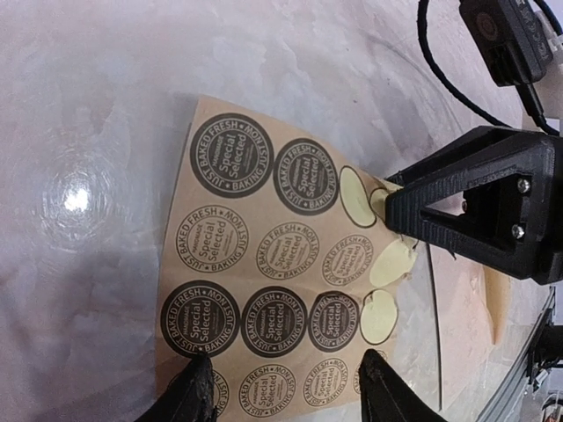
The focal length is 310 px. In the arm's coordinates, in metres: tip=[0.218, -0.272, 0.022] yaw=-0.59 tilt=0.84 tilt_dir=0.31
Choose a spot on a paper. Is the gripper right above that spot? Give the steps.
Paper: pixel (265, 287)
Where the gripper would land: (265, 356)
Error right in the picture ≈ 0.000 m
Error up in the picture ≈ 0.027 m
Picture right, in the arm's axes = (cos(yaw), sin(yaw)) = (cos(-0.59), sin(-0.59)) = (0.831, -0.556)
Picture up, in the arm's axes = (-sin(yaw), cos(yaw)) = (0.556, 0.831)
Move = error right * picture right + error up * picture up = 0.000 * (0.831, -0.556) + 0.027 * (0.556, 0.831) = (0.015, 0.022) m
Goal = tip + move = (0.218, -0.272) + (0.015, 0.022) = (0.233, -0.250) m
Length of the move = sqrt(0.015^2 + 0.022^2) = 0.027 m
Lined up (within 0.02 m)? 0.027 >= 0.02, so no
